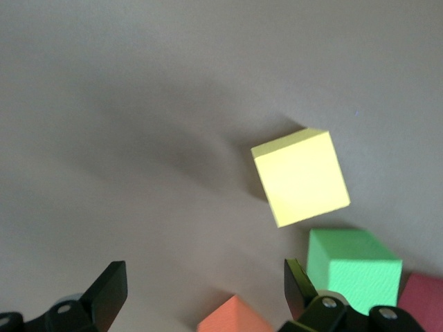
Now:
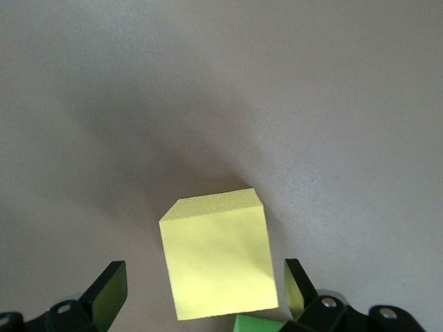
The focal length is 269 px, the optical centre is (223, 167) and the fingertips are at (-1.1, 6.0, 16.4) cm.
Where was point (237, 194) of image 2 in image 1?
[300, 132]
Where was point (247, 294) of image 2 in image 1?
[326, 198]
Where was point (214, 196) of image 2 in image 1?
[282, 137]
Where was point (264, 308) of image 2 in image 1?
[340, 207]
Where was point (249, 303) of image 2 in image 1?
[329, 205]
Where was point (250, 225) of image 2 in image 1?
[320, 148]
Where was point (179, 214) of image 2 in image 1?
[263, 152]
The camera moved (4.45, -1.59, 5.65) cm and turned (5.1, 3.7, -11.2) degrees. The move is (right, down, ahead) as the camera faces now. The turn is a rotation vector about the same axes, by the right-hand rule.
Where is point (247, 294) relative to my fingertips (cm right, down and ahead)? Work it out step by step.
Match in image 1: (326, 198)
Lens distortion: small
Without the rotation = (326, 198) rotated by (-5.1, -3.7, 11.2) degrees = (298, 239)
Disparity in y = 239 - 294 = -55 px
Pixels from centre = 239 - 167 = 72 px
Depth = (focal length * move down - pixels from centre * move ahead) / disparity = (269 * (-1.59) - 72 * 5.65) / (-55) = (-427.71 - 406.8) / (-55) = -834.51 / (-55) = 15.2 cm
Right of the camera = (x - centre x) * depth / focal length = (247 - 223) * 15.2 / 269 = 1.4 cm
Down from the camera = (y - centre y) * depth / focal length = (294 - 167) * 15.2 / 269 = 7.2 cm
From the fingertips = (right, down, depth) - fingertips = (1.4, 7.2, 15.2) - (-1.1, 6.0, 16.4) = (2.5, 1.2, -1.2) cm
Between the fingers? maybe
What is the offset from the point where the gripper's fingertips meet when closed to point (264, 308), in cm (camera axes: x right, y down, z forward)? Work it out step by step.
Match in image 1: (340, 207)
Lens distortion: small
Without the rotation = (340, 207) rotated by (-5.1, -3.7, 11.2) degrees = (310, 251)
Disparity in y = 251 - 308 = -57 px
Pixels from centre = 251 - 167 = 84 px
Depth = (focal length * move down - pixels from centre * move ahead) / disparity = (269 * (-1.59) - 84 * 5.65) / (-57) = (-427.71 - 474.6) / (-57) = -902.31 / (-57) = 15.8 cm
Right of the camera = (x - centre x) * depth / focal length = (264 - 223) * 15.8 / 269 = 2.4 cm
Down from the camera = (y - centre y) * depth / focal length = (308 - 167) * 15.8 / 269 = 8.3 cm
From the fingertips = (right, down, depth) - fingertips = (2.4, 8.3, 15.8) - (-1.1, 6.0, 16.4) = (3.5, 2.3, -0.6) cm
Between the fingers? no
